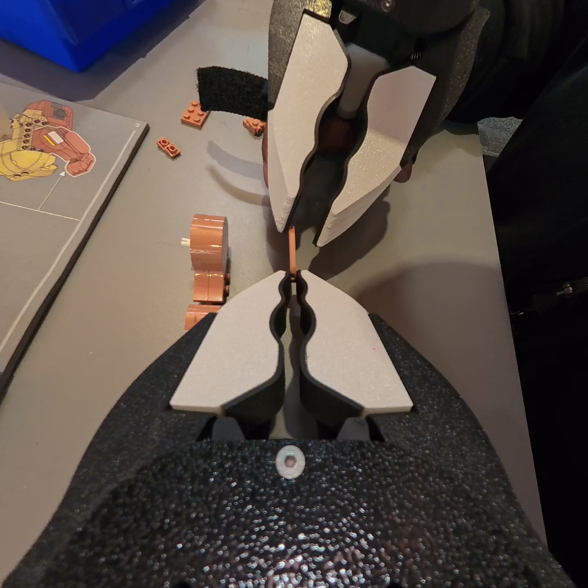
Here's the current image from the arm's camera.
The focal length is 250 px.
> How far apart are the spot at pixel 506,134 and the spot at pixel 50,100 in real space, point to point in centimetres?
49.4 cm.
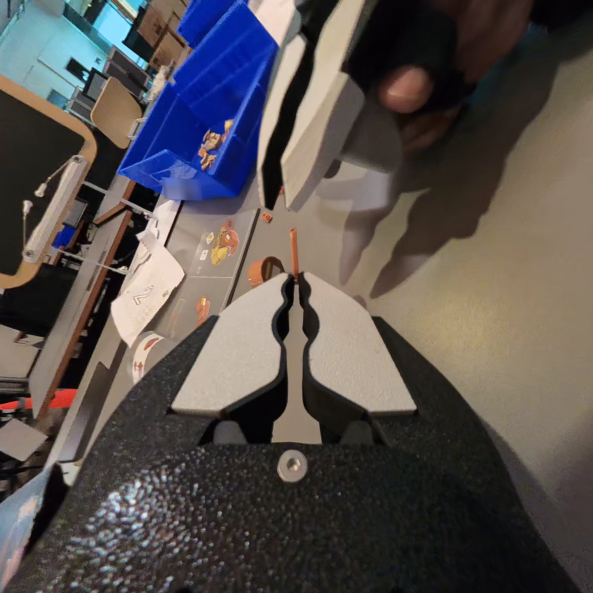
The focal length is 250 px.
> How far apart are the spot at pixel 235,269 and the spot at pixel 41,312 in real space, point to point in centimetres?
267.0 cm.
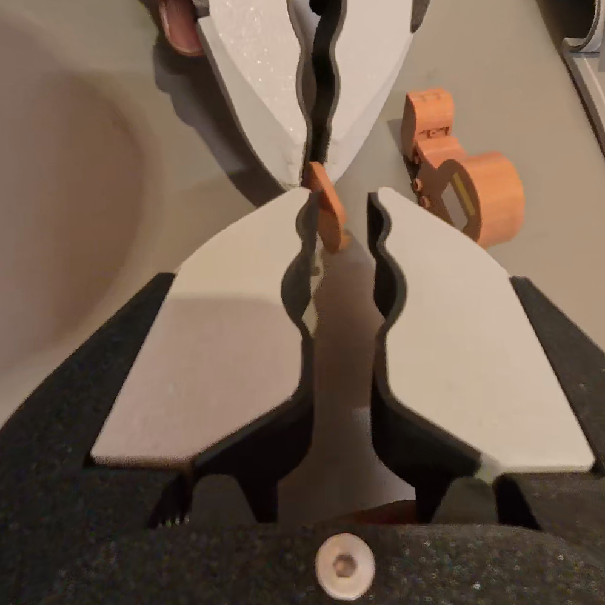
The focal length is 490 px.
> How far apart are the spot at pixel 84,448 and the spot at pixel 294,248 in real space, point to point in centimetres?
5.1 cm.
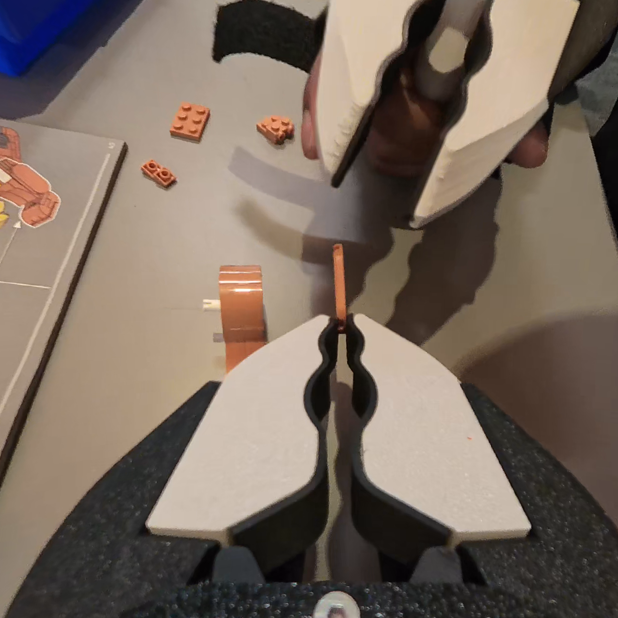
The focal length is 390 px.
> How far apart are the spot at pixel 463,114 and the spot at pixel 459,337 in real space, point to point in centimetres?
11.1 cm.
